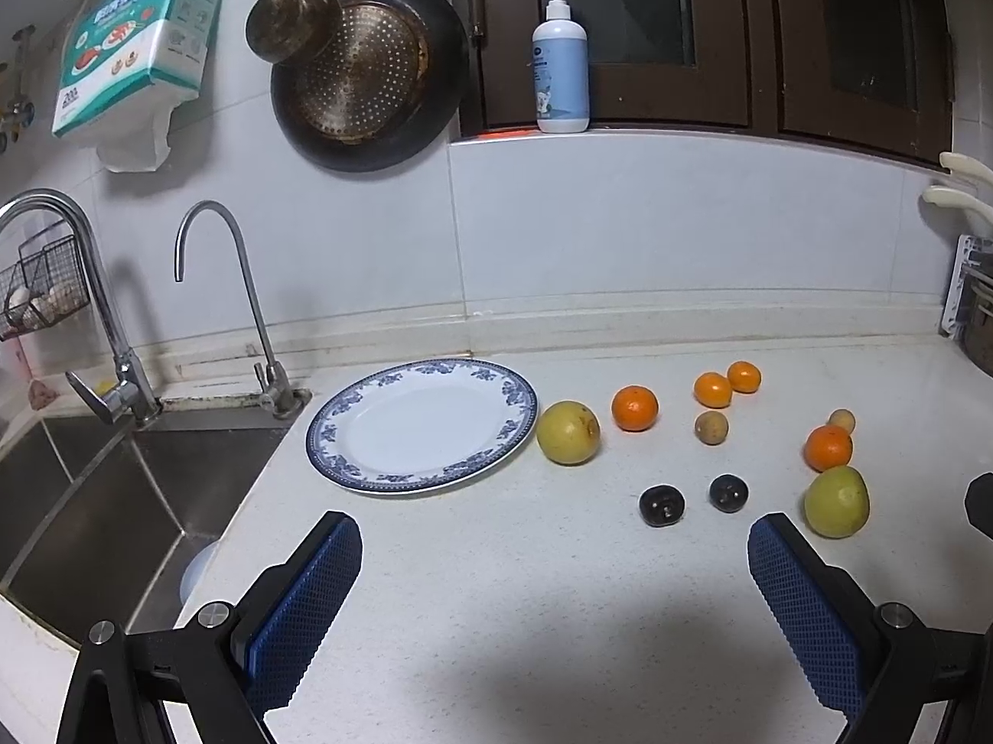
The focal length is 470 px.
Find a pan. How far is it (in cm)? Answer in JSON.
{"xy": [369, 78], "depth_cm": 36.5}
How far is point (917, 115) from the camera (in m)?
0.467
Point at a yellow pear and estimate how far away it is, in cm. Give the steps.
Position in the image: (568, 433)
Endpoints: (535, 433), (600, 433)
Apparent size = 600 - 535 = 65 px
True size ≈ 4.9 cm
Distance = focal length * true size / apparent size = 470 * 4.9 / 65 = 35.4 cm
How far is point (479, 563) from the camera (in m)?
0.282
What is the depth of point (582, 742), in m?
0.177
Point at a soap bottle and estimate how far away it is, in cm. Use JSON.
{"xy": [561, 70], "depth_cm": 41.6}
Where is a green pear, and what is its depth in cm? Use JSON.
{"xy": [836, 502], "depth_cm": 25.6}
